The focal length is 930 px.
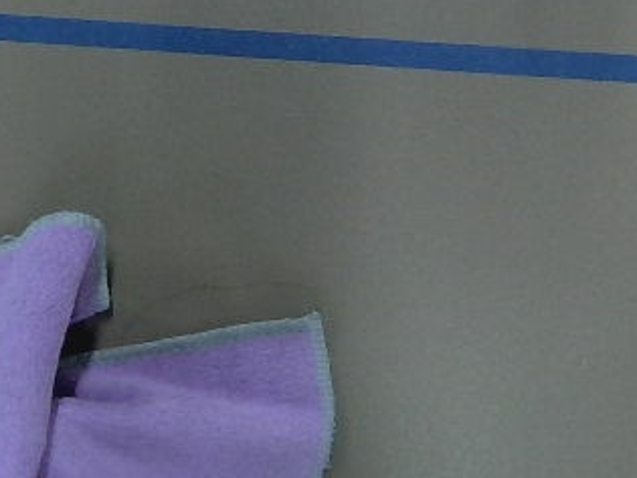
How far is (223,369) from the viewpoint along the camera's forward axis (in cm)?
34.5

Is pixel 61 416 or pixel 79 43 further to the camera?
pixel 79 43

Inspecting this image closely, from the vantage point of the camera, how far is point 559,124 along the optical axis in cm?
33.7

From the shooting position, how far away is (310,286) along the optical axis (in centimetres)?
34.8

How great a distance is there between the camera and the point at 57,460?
0.315 meters

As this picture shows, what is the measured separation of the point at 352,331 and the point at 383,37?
109mm

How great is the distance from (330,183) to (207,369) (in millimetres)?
82

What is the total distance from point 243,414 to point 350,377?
42mm

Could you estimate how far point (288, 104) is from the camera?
1.127ft

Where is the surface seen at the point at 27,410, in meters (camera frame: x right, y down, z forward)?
(-0.093, 0.055, 0.303)

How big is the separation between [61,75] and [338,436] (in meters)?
0.169

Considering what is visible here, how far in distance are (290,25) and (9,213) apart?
12.7 cm

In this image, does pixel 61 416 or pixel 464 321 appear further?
pixel 464 321

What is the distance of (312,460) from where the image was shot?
0.344m

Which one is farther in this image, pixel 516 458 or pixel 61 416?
pixel 516 458

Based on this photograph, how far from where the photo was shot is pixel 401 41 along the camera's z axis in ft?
1.112

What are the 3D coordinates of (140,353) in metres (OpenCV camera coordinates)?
(-0.066, 0.042, 0.348)

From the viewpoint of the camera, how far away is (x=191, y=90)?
0.346 meters

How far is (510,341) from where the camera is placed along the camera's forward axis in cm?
34.4

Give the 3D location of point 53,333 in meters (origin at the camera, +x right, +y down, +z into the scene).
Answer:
(-0.087, 0.031, 0.311)

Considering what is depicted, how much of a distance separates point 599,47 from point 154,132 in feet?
0.543
